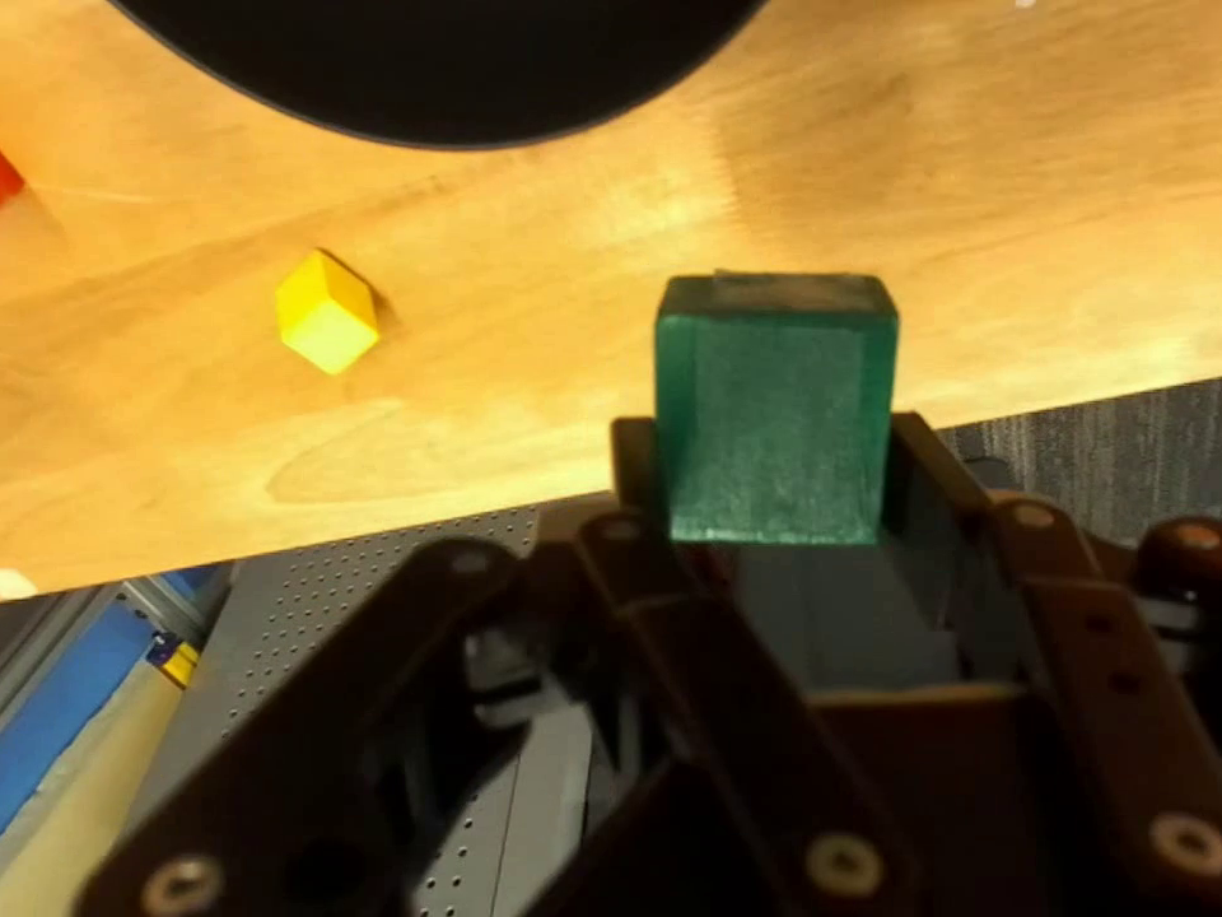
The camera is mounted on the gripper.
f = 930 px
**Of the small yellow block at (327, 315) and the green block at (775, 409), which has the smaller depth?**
The green block is the nearer one.

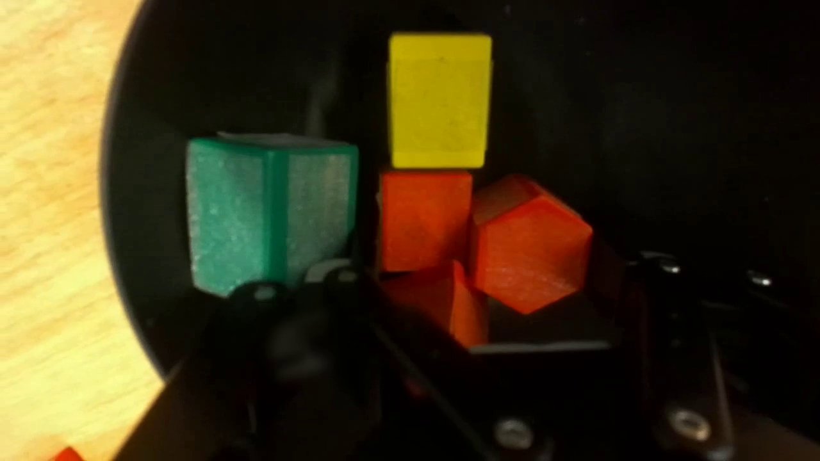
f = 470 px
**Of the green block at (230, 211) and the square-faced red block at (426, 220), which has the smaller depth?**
The green block is the nearer one.

